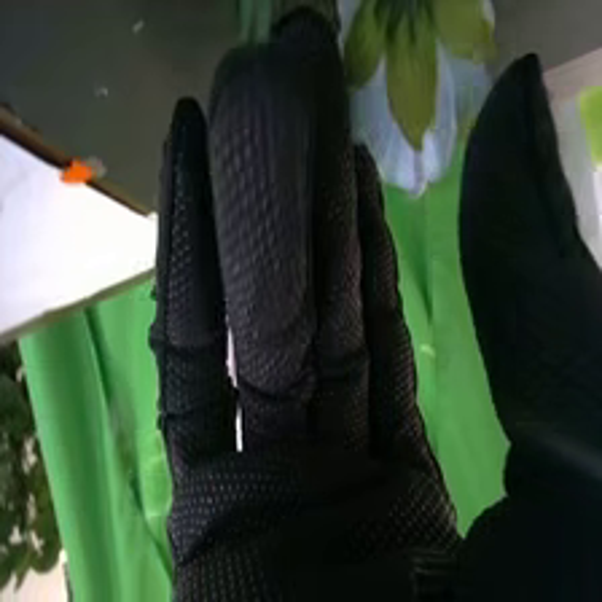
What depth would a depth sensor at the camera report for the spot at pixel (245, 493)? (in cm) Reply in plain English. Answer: Estimated at 7.1cm.
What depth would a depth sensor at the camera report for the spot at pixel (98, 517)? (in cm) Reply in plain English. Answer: Estimated at 114.7cm.
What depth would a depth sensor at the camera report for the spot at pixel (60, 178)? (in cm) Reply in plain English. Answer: Estimated at 13.5cm.
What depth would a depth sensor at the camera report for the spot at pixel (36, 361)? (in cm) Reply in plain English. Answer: Estimated at 106.9cm.
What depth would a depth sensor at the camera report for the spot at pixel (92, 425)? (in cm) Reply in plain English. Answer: Estimated at 115.8cm.
